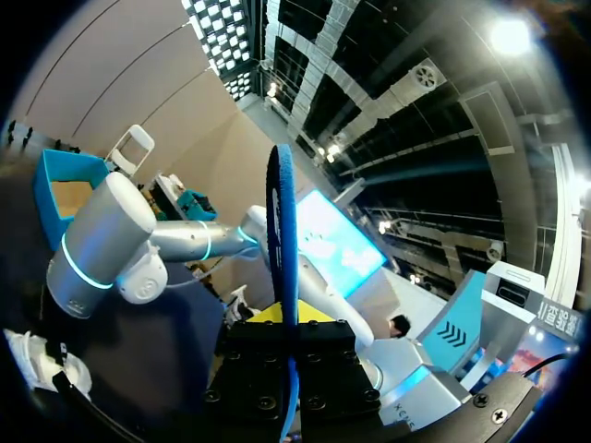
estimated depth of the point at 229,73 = 6.28 m.
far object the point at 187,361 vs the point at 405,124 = The point at 405,124.
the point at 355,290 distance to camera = 1.65 m.
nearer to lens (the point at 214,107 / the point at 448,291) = The point at 214,107.
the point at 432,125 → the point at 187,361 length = 6.25 m.
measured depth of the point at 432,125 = 3.84 m.
